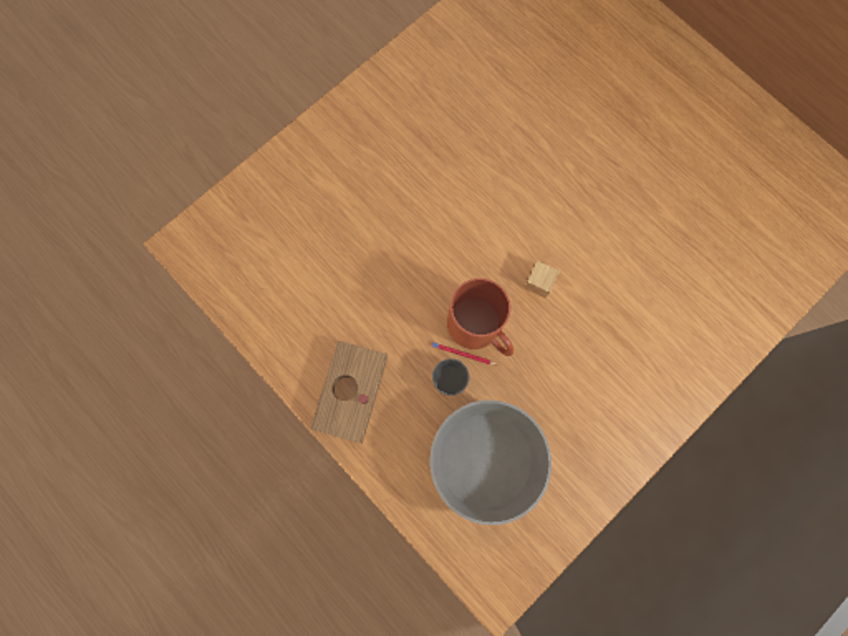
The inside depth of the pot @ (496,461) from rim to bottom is 7.0 cm.
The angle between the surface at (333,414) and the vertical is 90°.
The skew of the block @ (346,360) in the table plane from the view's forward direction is 14°.
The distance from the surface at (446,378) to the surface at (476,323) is 10.1 cm.
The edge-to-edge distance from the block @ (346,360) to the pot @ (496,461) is 10.7 cm.
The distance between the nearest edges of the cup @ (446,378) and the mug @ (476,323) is 2.9 cm.
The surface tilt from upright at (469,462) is 90°.
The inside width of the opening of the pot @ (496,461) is 16.5 cm.
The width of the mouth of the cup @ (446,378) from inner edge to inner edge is 5.2 cm.
